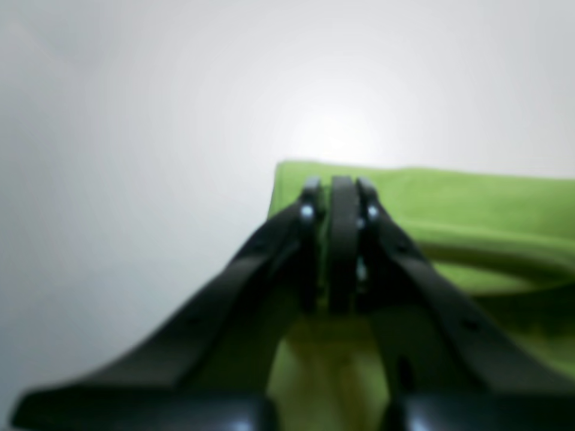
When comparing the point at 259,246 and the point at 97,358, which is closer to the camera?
the point at 259,246

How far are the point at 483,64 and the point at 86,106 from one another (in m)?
0.29

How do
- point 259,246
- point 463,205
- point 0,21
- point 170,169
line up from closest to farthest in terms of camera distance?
1. point 259,246
2. point 463,205
3. point 170,169
4. point 0,21

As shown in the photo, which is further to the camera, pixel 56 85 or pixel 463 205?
pixel 56 85

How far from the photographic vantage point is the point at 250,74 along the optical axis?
24.2 centimetres

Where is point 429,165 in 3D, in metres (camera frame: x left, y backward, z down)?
(-0.089, -0.194, -0.031)

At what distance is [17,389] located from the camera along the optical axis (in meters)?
0.18

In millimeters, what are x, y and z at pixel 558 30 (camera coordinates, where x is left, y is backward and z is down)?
(-201, -217, -139)

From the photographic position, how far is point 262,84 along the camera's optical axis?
0.24 m

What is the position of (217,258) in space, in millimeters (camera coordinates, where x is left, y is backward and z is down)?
(40, -194, 25)

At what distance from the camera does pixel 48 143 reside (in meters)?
0.24

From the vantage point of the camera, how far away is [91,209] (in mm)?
220

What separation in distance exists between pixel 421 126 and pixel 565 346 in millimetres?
145

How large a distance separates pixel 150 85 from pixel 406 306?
24.7 cm

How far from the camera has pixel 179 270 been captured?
19.5 centimetres

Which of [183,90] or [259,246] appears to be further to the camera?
[183,90]

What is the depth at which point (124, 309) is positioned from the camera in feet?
0.63

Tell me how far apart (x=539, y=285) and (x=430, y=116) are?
12.3 cm

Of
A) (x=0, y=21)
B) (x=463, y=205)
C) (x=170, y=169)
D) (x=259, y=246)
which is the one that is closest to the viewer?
(x=259, y=246)

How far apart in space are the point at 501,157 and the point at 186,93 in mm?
218

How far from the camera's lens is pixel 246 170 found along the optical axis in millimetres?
213

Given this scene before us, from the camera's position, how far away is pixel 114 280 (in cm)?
20.0

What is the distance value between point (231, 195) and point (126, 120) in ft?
0.33
